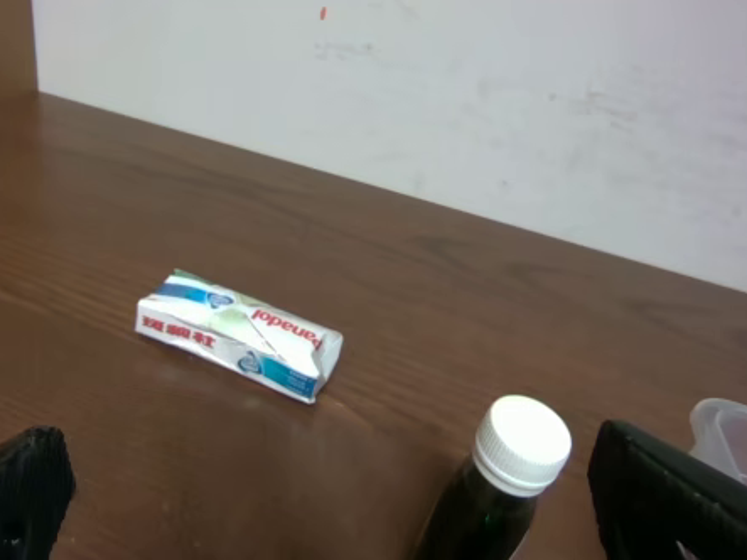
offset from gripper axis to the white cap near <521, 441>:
Right by 7 centimetres and down by 6 centimetres.
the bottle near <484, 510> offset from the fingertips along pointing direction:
6 centimetres.
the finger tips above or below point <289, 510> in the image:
Above.
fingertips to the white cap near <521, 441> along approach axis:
7 centimetres.
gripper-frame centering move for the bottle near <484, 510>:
Right by 6 centimetres and down by 9 centimetres.
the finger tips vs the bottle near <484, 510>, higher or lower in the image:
Higher.
